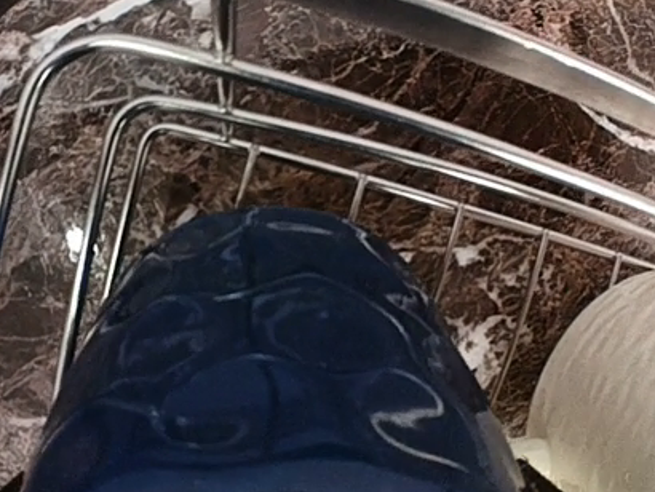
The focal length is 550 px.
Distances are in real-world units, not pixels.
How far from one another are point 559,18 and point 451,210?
0.267 ft

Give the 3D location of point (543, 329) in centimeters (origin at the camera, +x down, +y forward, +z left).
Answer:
(3.1, 18.8, -7.9)

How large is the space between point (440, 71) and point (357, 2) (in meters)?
0.119

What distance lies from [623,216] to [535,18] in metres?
0.079

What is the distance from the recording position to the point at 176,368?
0.065 m

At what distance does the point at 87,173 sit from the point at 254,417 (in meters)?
0.129

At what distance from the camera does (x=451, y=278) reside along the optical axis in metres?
0.180

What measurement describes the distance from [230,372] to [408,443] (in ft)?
0.074

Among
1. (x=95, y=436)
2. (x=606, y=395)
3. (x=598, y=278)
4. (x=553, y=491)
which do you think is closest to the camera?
(x=95, y=436)

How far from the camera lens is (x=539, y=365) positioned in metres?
0.189

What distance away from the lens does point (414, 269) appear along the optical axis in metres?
0.178

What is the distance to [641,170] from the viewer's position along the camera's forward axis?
18.6 cm

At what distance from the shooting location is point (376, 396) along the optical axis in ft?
0.213

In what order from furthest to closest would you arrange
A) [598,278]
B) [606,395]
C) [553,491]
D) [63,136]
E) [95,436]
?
[598,278] > [63,136] > [606,395] > [553,491] > [95,436]

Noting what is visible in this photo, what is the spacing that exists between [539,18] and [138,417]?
18.0 cm

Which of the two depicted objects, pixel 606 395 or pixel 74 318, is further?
pixel 74 318

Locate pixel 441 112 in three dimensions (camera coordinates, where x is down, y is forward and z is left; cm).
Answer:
(-4.3, 17.3, -3.8)

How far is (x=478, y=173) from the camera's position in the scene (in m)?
0.177

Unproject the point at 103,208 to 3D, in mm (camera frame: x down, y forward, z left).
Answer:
(-11, 163, 70)

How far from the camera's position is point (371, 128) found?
0.170m

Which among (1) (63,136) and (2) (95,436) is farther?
(1) (63,136)

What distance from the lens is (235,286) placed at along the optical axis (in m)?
0.080

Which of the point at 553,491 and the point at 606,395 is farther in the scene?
the point at 606,395
